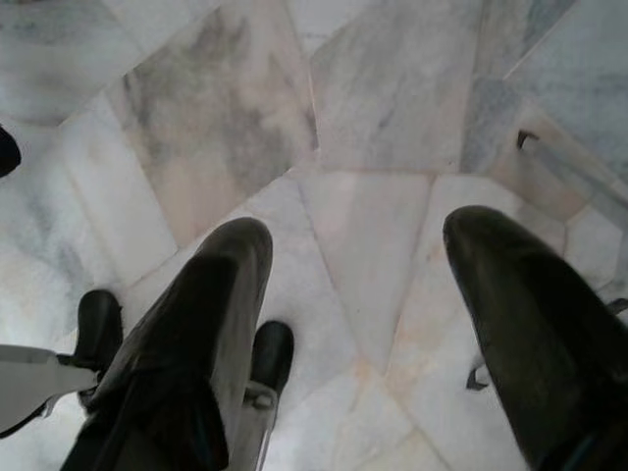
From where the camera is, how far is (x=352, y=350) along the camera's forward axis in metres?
0.651

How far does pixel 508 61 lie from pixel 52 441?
0.988 m

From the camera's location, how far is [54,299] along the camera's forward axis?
2.186ft

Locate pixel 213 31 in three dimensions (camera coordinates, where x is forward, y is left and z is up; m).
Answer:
(0.674, 0.173, 0.341)

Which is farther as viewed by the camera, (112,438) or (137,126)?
(137,126)

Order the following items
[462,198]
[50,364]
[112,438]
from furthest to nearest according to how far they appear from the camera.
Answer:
[462,198], [50,364], [112,438]

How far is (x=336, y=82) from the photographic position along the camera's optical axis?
0.663 metres

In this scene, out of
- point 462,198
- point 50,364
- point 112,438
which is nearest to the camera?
point 112,438

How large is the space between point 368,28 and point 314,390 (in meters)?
0.607

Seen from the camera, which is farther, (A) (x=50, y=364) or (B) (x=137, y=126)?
(B) (x=137, y=126)

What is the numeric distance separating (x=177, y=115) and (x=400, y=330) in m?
0.517

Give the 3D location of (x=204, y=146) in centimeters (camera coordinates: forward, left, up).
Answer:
(66.7, 18.5, 14.4)

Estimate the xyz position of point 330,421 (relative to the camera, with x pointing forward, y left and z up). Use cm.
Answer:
(64.9, -2.5, -30.9)

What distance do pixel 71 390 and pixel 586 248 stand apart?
2.627 feet

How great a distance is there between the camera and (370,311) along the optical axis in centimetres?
65.2

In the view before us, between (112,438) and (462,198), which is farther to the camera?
(462,198)

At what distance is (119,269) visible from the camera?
0.665 meters

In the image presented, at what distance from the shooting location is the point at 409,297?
0.650 metres

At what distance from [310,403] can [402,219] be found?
1.108 ft

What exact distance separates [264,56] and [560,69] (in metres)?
0.496

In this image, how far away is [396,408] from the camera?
64.6cm

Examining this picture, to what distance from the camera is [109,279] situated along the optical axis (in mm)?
665

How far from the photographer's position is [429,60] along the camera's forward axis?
0.662m
